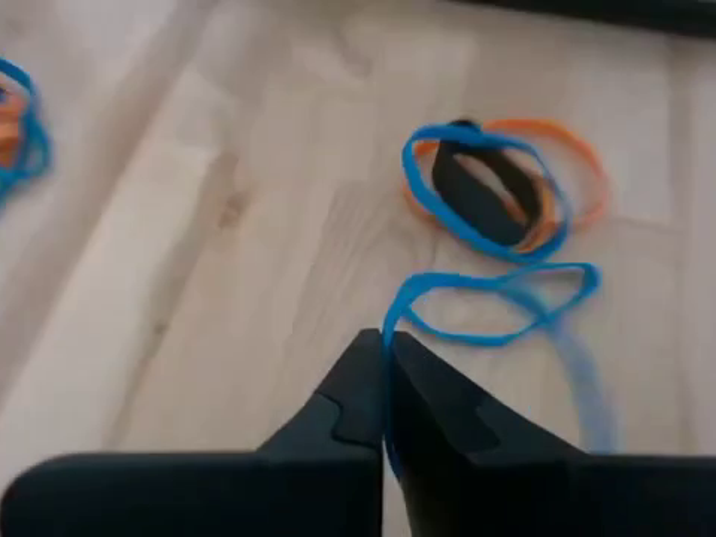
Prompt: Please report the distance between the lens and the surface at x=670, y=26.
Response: Estimated at 25.2cm.

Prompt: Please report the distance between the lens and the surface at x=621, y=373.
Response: Estimated at 17.7cm.

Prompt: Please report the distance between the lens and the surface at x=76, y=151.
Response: Estimated at 21.9cm.

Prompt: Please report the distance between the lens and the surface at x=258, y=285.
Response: Estimated at 19.1cm.

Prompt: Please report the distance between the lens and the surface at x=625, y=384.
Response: Estimated at 17.5cm.

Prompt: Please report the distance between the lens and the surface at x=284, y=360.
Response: Estimated at 17.8cm.

